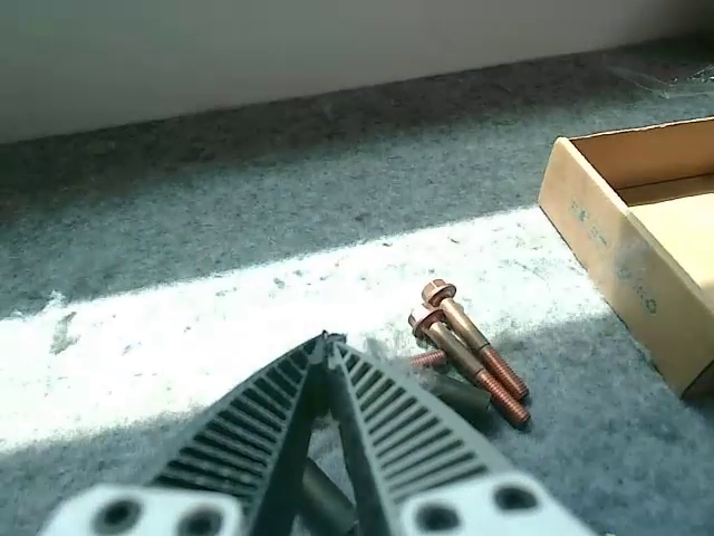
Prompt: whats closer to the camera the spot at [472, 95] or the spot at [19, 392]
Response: the spot at [19, 392]

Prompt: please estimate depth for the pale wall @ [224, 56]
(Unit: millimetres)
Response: 410 millimeters

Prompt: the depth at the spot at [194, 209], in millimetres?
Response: 344 millimeters

